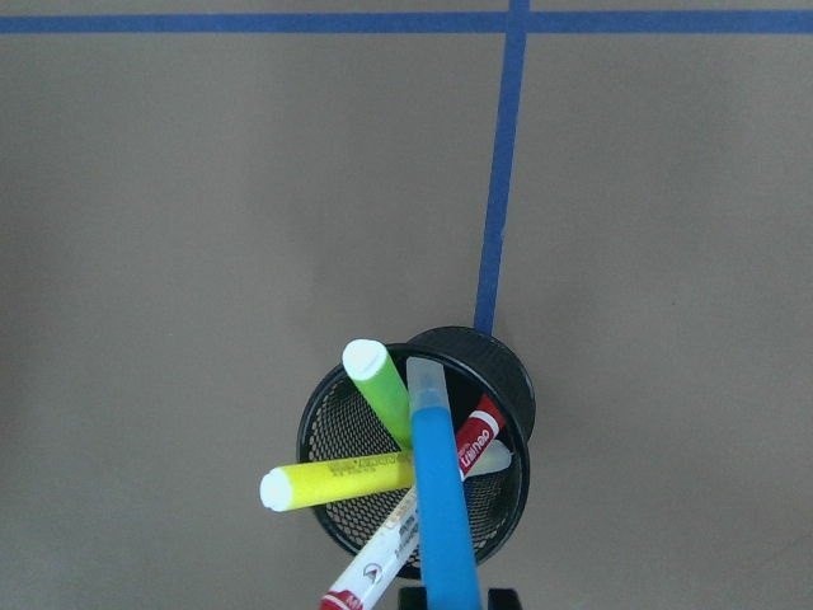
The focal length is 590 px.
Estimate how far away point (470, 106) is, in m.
0.295
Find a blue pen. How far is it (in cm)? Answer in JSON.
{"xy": [447, 552], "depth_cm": 16.6}
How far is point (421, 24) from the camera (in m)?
0.298
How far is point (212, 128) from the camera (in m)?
0.334
